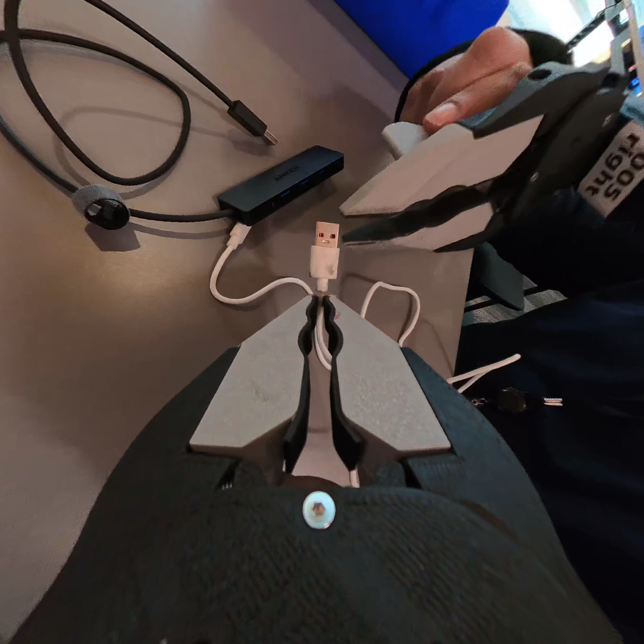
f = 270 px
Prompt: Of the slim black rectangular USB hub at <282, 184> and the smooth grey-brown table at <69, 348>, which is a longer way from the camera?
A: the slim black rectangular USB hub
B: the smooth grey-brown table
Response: A

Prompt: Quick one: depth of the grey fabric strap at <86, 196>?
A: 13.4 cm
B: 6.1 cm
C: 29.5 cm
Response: A

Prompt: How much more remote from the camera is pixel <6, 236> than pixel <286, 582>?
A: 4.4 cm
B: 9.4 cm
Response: B

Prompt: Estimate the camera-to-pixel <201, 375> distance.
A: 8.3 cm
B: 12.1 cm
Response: A

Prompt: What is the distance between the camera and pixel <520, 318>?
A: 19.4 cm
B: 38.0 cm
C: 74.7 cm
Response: B

